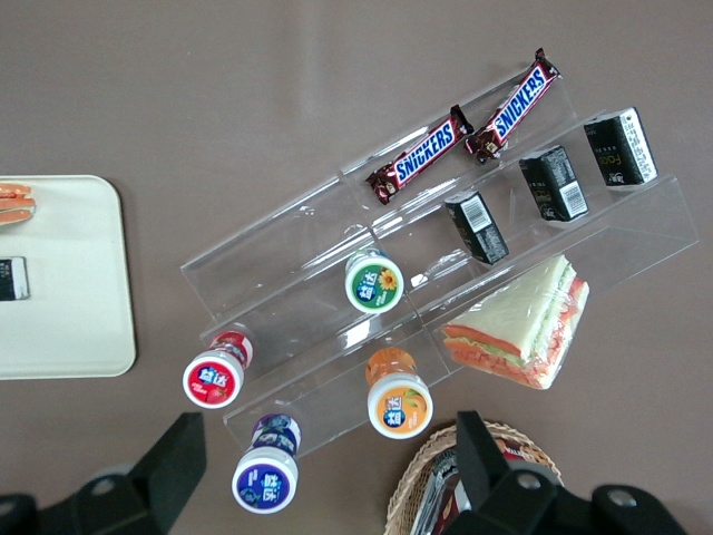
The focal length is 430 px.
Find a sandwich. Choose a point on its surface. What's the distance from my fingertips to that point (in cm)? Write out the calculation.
Where the fingertips would meet: at (334, 415), depth: about 15.5 cm
Sandwich: at (514, 334), depth: about 35.1 cm
Ahead = object depth - fingertip depth = 35.1 - 15.5 = 19.6 cm
Right of the fingertips: about 13.5 cm
Down from the fingertips: about 0.1 cm
Distance = sqrt(ahead^2 + right^2 + down^2) = sqrt(19.6^2 + 13.5^2 + 0.1^2) = 23.8 cm
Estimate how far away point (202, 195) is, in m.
0.551
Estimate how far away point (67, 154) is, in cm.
53.6
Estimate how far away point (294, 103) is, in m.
0.537
